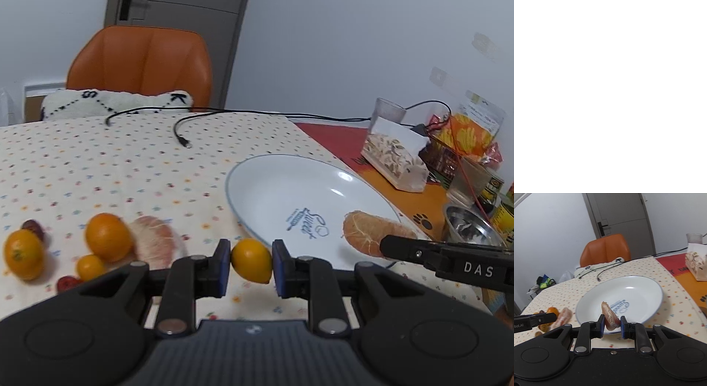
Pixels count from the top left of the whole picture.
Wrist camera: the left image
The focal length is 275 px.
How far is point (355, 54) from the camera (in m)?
0.965
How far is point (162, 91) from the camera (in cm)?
81.6
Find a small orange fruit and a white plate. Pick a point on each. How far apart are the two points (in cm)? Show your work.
Small orange fruit: pixel (252, 265), depth ≈ 13.3 cm
White plate: pixel (274, 185), depth ≈ 34.5 cm
Offset across the image ≈ 4.5 cm
Depth offset = 34.5 - 13.3 = 21.2 cm
Distance = sqrt(offset across the image^2 + depth offset^2) = sqrt(4.5^2 + 21.2^2) = 21.7 cm
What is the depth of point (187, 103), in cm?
75.8
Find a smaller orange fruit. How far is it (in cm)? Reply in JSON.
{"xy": [90, 266], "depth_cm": 17.2}
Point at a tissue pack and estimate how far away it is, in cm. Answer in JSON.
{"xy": [397, 159], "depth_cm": 46.3}
